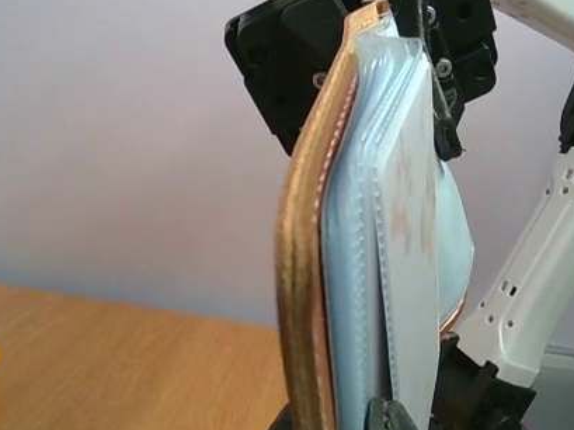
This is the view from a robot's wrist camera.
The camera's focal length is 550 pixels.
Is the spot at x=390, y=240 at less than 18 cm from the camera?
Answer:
yes
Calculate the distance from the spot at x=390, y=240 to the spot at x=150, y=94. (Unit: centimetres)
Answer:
~70.8 cm
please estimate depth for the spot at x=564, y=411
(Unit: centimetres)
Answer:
~62.0 cm
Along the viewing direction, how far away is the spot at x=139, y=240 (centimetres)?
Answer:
~81.0 cm
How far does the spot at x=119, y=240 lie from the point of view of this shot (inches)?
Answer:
~32.1 in
